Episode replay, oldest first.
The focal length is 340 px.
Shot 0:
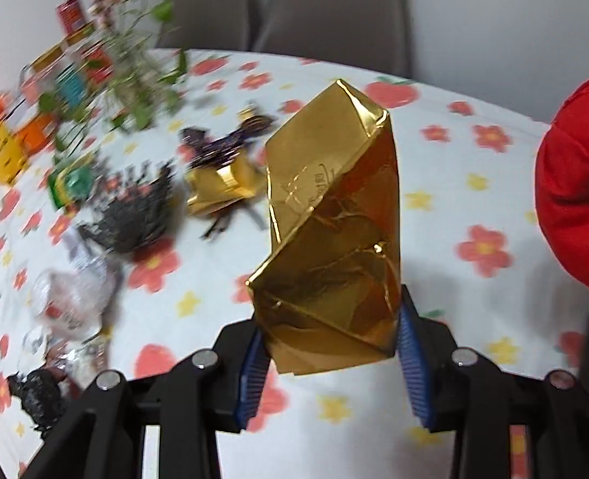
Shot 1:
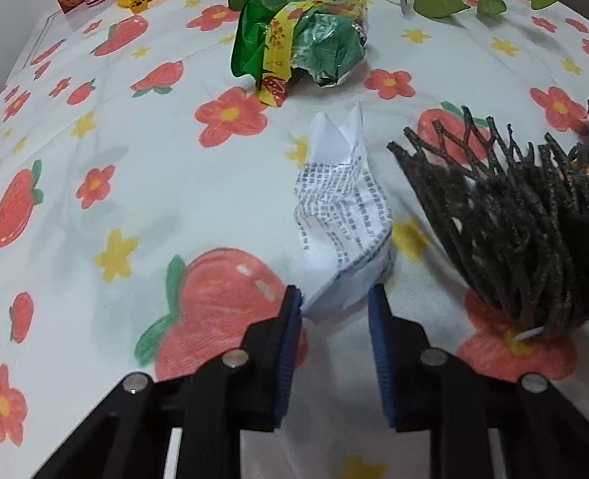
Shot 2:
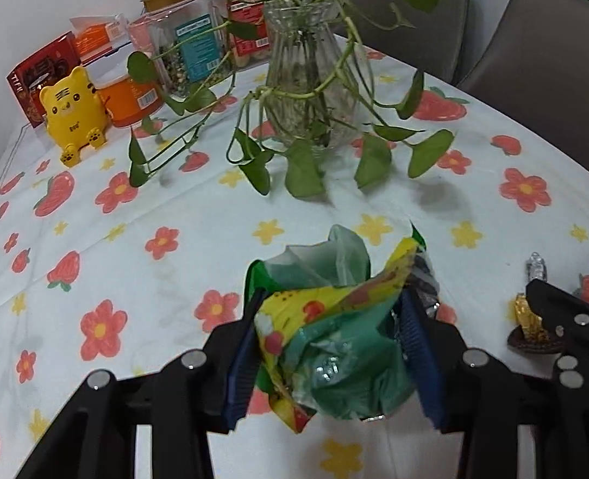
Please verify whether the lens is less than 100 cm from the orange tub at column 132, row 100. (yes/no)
yes

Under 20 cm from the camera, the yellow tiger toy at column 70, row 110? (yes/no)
no

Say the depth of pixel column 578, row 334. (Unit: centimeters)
8.2 cm

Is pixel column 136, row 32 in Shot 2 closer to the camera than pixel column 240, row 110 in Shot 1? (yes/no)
no

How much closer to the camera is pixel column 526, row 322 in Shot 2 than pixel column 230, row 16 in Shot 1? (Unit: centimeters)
11.8 cm

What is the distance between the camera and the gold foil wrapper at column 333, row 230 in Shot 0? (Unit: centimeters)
9.9 cm

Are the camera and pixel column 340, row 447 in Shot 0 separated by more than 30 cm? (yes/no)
no

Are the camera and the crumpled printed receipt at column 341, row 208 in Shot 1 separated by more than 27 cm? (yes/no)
no

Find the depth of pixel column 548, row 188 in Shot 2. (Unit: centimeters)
23.9 cm

